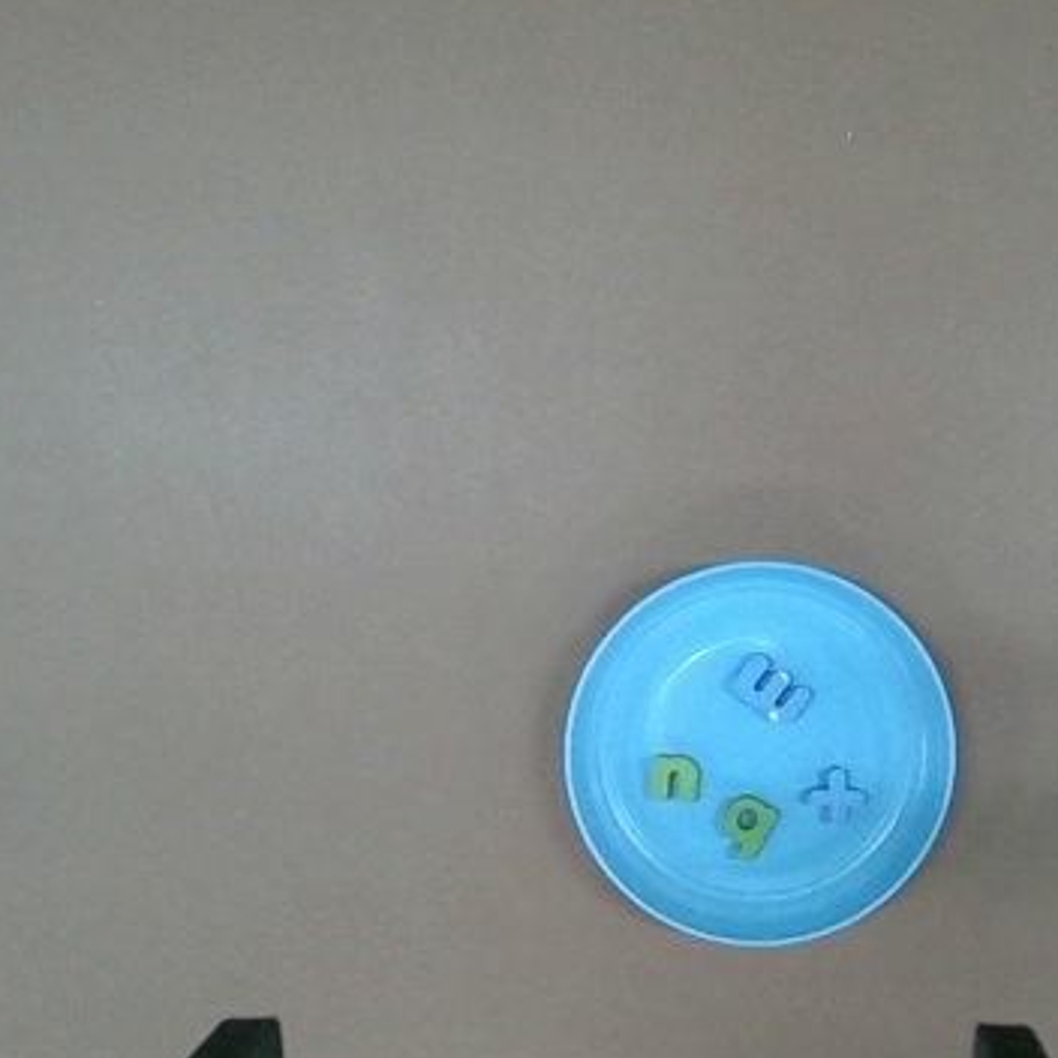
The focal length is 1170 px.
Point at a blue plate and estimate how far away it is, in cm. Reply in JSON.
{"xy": [761, 740], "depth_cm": 61.3}
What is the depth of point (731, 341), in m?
0.599
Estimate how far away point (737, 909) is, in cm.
61.4
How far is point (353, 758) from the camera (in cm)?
61.8
